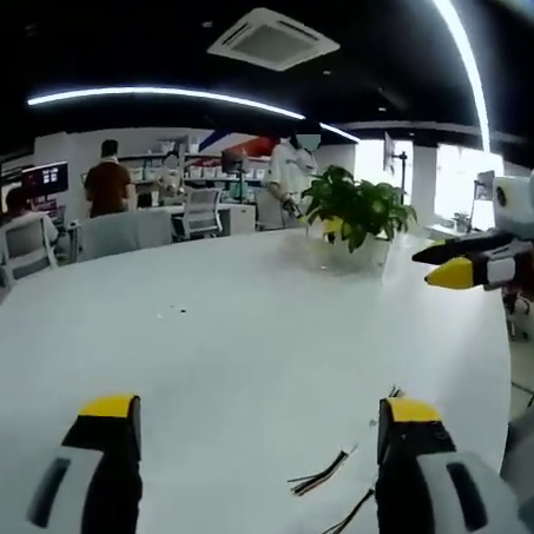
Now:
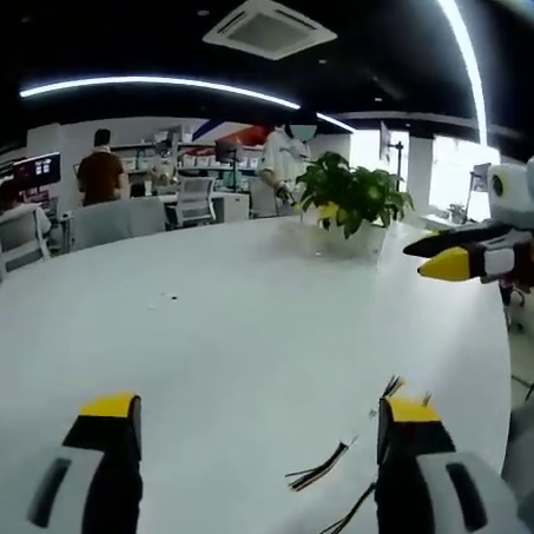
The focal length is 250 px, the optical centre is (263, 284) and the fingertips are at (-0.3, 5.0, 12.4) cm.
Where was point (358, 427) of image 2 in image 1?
[358, 437]
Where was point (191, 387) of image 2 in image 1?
[195, 396]
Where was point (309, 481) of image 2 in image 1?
[310, 486]
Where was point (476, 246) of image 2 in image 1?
[480, 256]
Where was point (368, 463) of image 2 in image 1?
[368, 468]
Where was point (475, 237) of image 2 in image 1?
[479, 246]
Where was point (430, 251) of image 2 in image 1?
[439, 258]
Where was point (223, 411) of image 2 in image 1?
[227, 420]
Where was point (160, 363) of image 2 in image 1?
[166, 372]
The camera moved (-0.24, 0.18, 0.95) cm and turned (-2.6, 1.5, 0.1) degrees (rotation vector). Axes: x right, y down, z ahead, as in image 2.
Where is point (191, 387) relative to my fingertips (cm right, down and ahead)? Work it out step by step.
Same point in image 1: (195, 396)
Lens distortion: too large to triangulate
Depth: about 27.0 cm
Right of the camera: about -8.6 cm
Down from the camera: about 12.2 cm
Offset = (right, down, depth) - fingertips = (-8.6, 12.2, 27.0) - (-0.3, 5.0, 12.4) = (-8.3, 7.2, 14.6) cm
Between the fingers? no
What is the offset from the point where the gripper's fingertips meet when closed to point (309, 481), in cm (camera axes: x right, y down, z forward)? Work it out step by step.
Same point in image 1: (310, 486)
Lens distortion: too large to triangulate
Depth: about 16.7 cm
Right of the camera: about 4.0 cm
Down from the camera: about 17.5 cm
Offset = (right, down, depth) - fingertips = (4.0, 17.5, 16.7) - (-0.3, 5.0, 12.4) = (4.3, 12.5, 4.3) cm
Between the fingers? no
